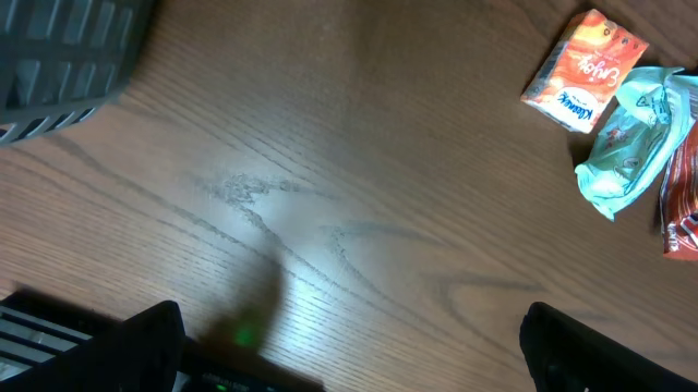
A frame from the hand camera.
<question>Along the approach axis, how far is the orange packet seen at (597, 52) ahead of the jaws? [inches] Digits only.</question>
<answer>7.9</answer>
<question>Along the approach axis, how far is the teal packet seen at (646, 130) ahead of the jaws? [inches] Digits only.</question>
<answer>7.5</answer>
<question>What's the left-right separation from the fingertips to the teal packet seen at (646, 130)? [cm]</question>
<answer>right: 22.4</answer>
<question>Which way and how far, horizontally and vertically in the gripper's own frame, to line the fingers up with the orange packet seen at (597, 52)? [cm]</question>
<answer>right: 17.7 and up: 5.4</answer>
